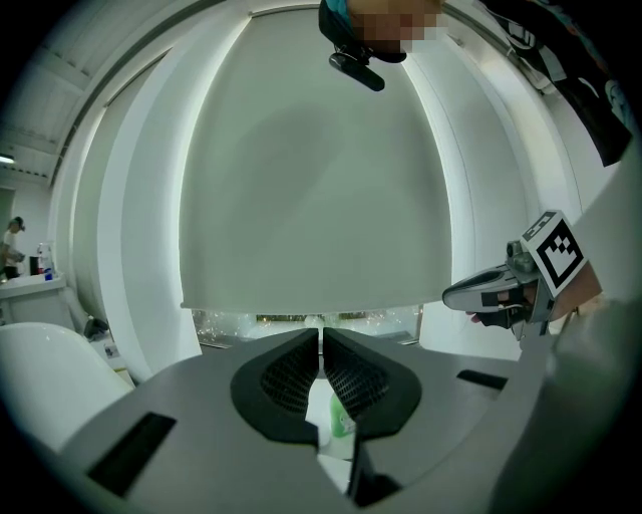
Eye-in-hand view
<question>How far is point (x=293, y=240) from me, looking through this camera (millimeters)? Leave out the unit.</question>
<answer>367</answer>
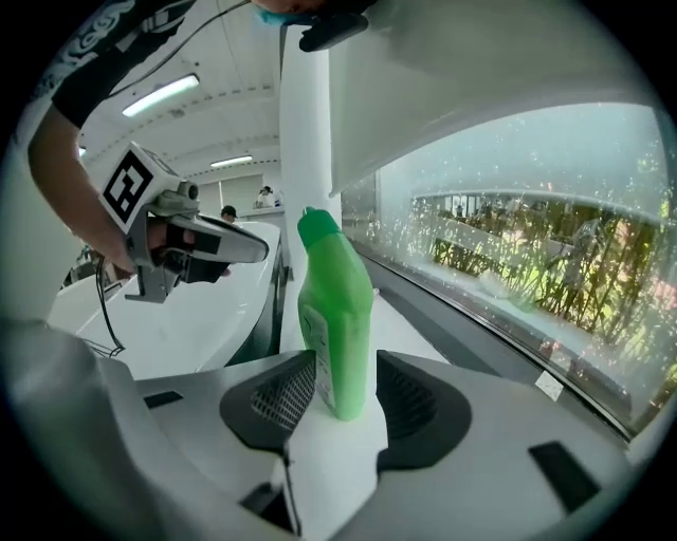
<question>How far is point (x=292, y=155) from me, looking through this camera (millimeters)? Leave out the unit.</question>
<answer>480</answer>
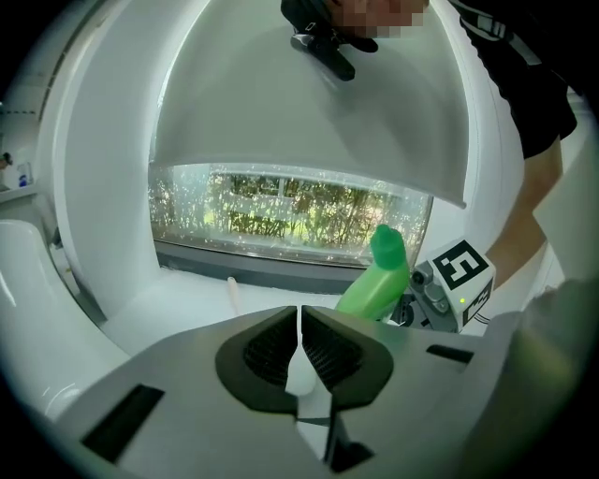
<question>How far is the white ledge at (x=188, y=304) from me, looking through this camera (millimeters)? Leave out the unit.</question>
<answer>258</answer>
